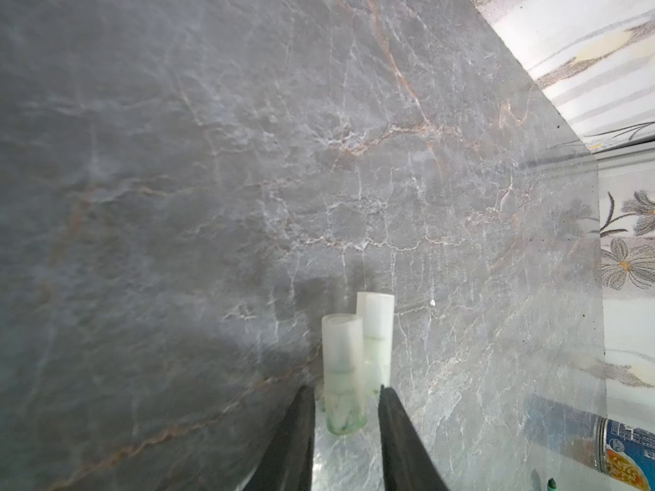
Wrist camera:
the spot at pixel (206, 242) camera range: 82 mm
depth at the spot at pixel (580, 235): 387 mm
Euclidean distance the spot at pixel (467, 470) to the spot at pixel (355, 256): 158 mm
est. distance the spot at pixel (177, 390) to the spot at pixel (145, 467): 17 mm
